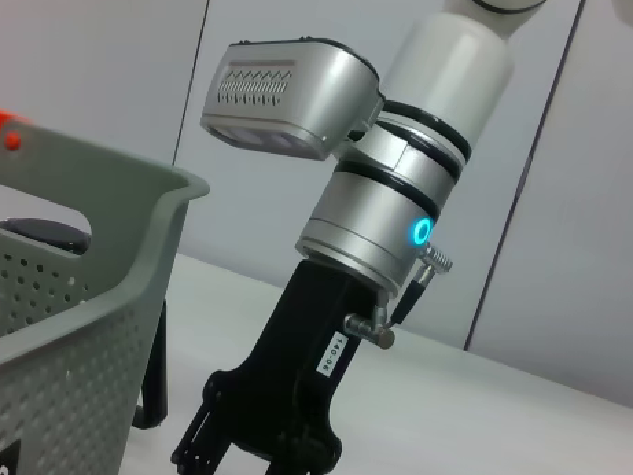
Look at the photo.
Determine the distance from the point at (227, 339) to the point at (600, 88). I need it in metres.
0.46m
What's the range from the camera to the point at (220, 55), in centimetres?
95cm
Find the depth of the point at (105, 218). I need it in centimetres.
43cm
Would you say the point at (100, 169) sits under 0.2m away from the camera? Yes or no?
No
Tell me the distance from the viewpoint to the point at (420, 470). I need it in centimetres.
61cm
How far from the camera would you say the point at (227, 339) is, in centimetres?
75cm
